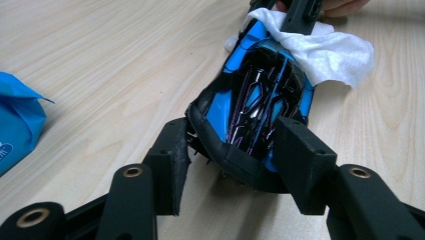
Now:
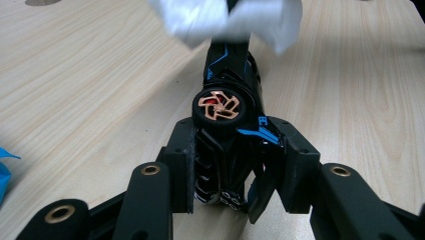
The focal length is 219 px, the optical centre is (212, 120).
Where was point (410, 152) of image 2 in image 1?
[409, 123]
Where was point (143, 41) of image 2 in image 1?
[162, 18]
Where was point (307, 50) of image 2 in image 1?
hidden
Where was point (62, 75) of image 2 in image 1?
[88, 44]
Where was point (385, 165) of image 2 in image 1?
[382, 132]
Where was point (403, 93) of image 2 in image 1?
[410, 72]
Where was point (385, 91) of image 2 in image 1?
[392, 70]
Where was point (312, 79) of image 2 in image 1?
hidden
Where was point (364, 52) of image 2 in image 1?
[376, 35]
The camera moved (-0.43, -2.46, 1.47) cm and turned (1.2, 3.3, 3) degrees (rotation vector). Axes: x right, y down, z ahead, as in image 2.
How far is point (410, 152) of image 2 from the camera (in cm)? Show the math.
In image 1: (409, 123)
Lens distortion: small
With the camera's turn undone = (409, 123) rotated by (-1.2, -3.3, -3) degrees = (387, 118)
Disparity in y = 118 − 152 = -34 px
Pixels from centre = 118 − 120 = -2 px
Depth = (focal length × move down − pixels from centre × move ahead) ÷ disparity = (219 × (-2.46) − (-2) × 1.47) ÷ (-34) = (-538.74 − (-2.94)) ÷ (-34) = -535.8 ÷ (-34) = 15.8 cm
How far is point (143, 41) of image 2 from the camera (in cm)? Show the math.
In image 1: (162, 18)
Lens distortion: small
With the camera's turn undone = (162, 18) rotated by (-1.2, -3.3, -3) degrees = (144, 25)
Disparity in y = 25 − 41 = -16 px
Pixels from centre = 25 − 120 = -95 px
Depth = (focal length × move down − pixels from centre × move ahead) ÷ disparity = (219 × (-2.46) − (-95) × 1.47) ÷ (-16) = (-538.74 − (-139.65)) ÷ (-16) = -399.09 ÷ (-16) = 24.9 cm
